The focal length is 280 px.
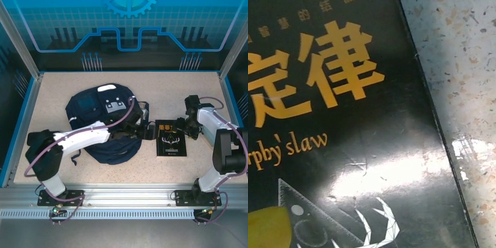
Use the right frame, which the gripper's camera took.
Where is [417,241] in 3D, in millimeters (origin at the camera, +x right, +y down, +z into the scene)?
(21, 52, 125)

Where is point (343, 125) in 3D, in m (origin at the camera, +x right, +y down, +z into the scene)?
(-0.011, 0.000, 0.108)

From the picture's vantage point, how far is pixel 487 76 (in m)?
0.10

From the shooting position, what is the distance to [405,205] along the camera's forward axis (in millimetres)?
119

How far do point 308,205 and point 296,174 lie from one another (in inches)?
0.65

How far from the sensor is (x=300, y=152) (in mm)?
117

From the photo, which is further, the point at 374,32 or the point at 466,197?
the point at 466,197

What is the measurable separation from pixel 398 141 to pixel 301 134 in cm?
3.9

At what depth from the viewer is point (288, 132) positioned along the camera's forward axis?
11.4 cm

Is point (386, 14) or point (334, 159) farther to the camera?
point (334, 159)

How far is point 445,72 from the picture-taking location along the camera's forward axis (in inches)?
4.19

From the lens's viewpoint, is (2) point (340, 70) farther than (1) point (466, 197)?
No

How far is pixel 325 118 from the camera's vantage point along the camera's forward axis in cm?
10.9

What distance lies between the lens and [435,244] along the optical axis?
0.407 ft

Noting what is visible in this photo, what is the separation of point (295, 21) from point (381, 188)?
0.235 feet

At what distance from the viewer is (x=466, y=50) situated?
0.10 m

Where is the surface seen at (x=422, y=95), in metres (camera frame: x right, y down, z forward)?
(0.018, -0.010, 0.098)

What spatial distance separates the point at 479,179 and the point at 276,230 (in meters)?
0.08

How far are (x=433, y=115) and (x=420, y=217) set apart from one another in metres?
0.05

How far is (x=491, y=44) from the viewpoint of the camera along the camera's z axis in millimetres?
99

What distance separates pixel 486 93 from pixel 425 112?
27 millimetres
